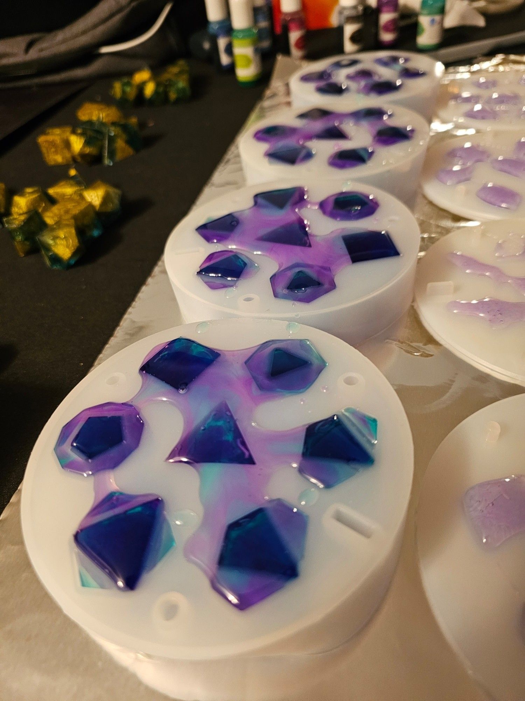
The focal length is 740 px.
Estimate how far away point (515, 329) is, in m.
0.26
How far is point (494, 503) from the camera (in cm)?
21.3
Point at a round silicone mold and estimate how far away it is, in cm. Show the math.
Position in the image: (296, 258)
Endpoints: (164, 256), (416, 258)
Apparent span = sqrt((416 - 164)**2 + (258 - 256)**2) = 252 px
True span ~ 9.4 cm
Distance from the camera = focal length * true span / apparent span = 740 * 9.4 / 252 = 27.6 cm
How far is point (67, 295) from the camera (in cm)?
34.1
